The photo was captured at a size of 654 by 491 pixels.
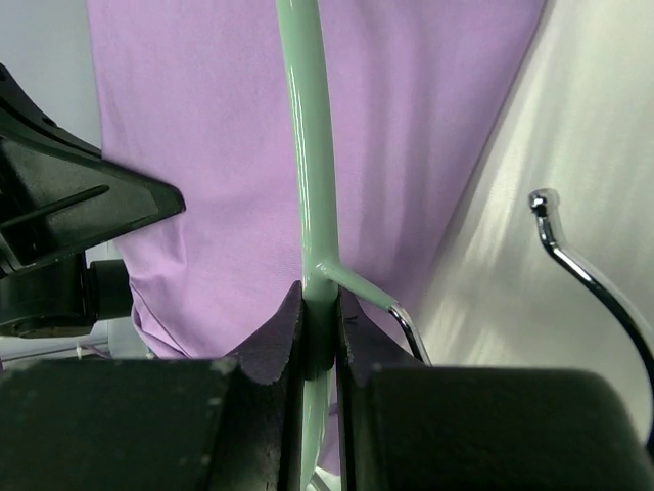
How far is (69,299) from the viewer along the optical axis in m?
0.355

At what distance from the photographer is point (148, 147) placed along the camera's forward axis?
0.634ft

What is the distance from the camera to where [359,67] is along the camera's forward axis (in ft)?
0.485

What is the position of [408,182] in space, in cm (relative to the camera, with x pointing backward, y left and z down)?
(-14.6, -2.9, -2.3)

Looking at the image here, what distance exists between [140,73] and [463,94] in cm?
14.4

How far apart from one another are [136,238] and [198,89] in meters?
0.087

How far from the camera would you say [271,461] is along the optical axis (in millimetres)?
64

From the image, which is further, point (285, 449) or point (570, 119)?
point (570, 119)

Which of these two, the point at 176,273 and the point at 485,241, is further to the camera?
the point at 176,273

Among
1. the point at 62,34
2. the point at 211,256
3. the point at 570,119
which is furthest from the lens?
the point at 62,34

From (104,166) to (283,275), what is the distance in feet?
0.330

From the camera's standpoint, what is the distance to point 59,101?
1.942 ft

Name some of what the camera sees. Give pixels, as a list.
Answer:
- wire hook (572,256)
- thin pale green hanger (310,133)

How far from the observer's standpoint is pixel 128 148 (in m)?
0.195

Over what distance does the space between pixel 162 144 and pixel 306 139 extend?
4.26 inches

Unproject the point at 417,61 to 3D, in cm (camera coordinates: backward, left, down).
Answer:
(-13.5, -3.0, -6.2)

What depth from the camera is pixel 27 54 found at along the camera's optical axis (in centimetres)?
55.4

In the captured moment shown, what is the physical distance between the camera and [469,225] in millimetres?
137
